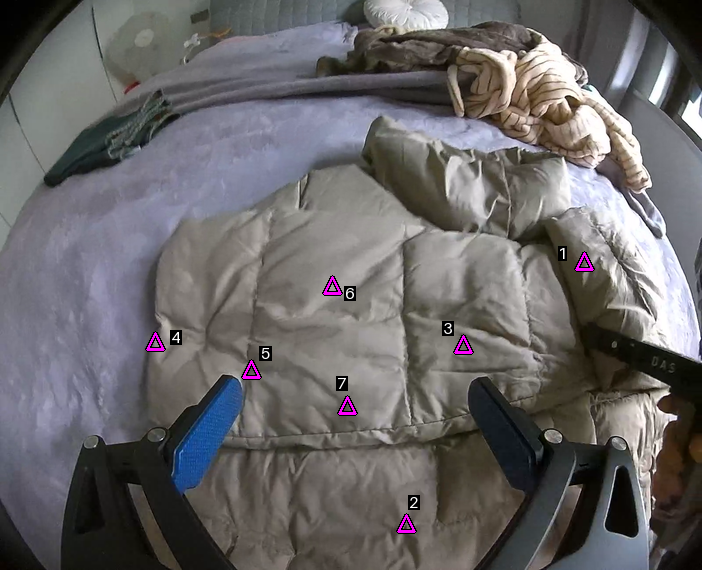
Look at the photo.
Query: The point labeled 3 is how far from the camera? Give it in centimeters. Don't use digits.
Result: Sixteen centimetres.
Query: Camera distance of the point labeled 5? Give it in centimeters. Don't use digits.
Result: Fifteen centimetres.
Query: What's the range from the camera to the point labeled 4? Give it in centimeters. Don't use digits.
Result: Fifteen centimetres.
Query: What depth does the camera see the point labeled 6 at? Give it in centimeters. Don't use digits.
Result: Eighteen centimetres.
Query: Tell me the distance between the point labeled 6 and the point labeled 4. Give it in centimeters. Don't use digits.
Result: Thirteen centimetres.
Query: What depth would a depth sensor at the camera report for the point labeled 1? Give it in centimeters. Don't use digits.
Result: Seventeen centimetres.
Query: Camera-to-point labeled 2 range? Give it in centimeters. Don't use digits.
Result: Eleven centimetres.
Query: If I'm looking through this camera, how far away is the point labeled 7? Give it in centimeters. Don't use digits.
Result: Fourteen centimetres.
